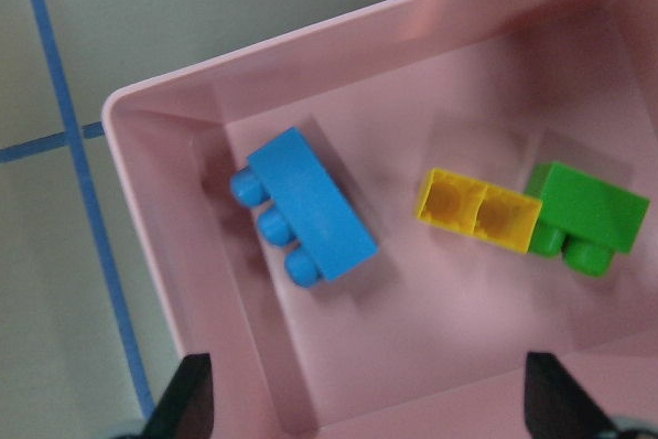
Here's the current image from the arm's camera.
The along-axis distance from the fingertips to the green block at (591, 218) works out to 0.151 metres.
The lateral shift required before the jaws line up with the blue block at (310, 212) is 0.027 metres to the left.
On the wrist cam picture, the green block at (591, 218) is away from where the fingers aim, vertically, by 0.015 metres up.
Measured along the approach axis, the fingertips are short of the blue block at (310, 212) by 0.160 metres.
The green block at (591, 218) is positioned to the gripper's right.
